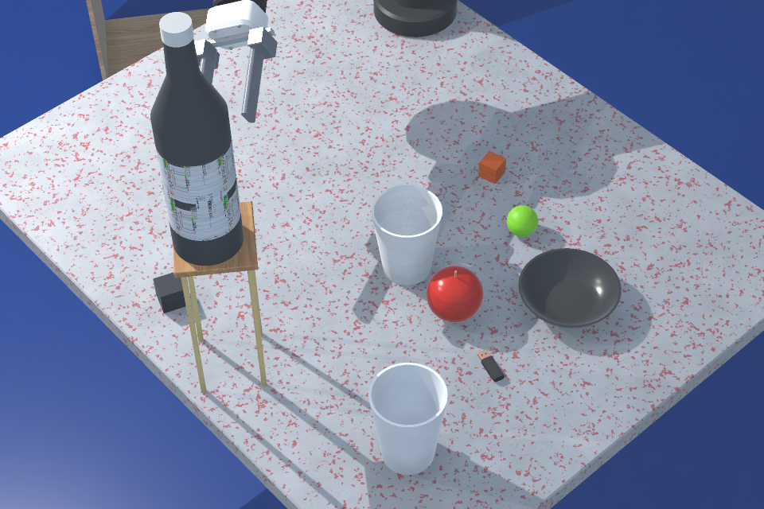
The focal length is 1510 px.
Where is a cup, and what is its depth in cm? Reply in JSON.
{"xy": [407, 219], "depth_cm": 186.2}
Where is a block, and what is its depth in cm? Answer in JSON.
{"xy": [492, 167], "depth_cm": 195.4}
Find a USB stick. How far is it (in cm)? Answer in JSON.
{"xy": [490, 366], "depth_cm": 176.7}
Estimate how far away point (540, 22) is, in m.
3.146
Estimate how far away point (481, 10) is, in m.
3.174
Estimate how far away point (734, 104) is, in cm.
297.8
